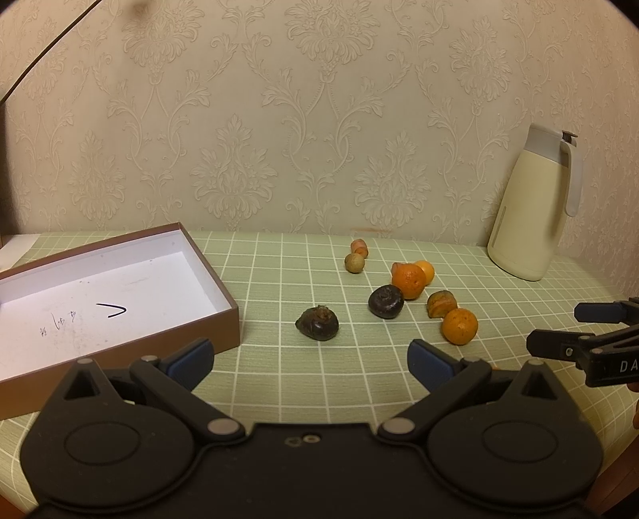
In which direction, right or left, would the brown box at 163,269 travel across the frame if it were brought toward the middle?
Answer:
right
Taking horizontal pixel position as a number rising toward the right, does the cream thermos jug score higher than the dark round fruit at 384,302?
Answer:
yes
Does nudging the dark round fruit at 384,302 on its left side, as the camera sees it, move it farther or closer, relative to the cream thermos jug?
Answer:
closer
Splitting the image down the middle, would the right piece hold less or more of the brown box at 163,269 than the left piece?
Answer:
less
